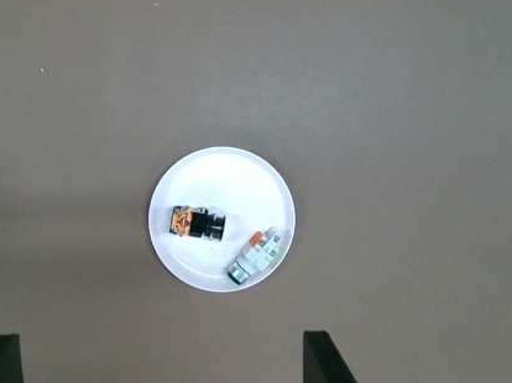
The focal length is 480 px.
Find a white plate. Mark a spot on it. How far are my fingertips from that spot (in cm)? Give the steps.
Where the fingertips would meet: at (161, 341), depth ≈ 16.4 cm
White plate: at (230, 180), depth ≈ 61.6 cm
Ahead = object depth - fingertip depth = 61.6 - 16.4 = 45.2 cm
Right of the fingertips ≈ 5.9 cm
Down from the fingertips ≈ -4.2 cm
Total distance = sqrt(ahead^2 + right^2 + down^2) = sqrt(45.2^2 + 5.9^2 + (-4.2)^2) = 45.8 cm
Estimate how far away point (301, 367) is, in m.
0.630
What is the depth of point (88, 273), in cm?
62.5
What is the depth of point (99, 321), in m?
0.628
